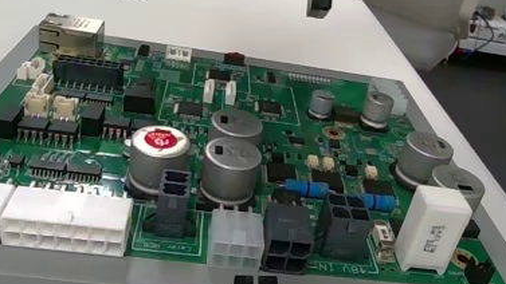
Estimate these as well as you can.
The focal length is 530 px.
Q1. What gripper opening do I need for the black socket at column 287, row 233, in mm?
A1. 13 millimeters.

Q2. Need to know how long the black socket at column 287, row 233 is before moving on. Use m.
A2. 0.019 meters.

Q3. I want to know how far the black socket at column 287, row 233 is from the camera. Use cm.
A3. 14.1 centimeters.

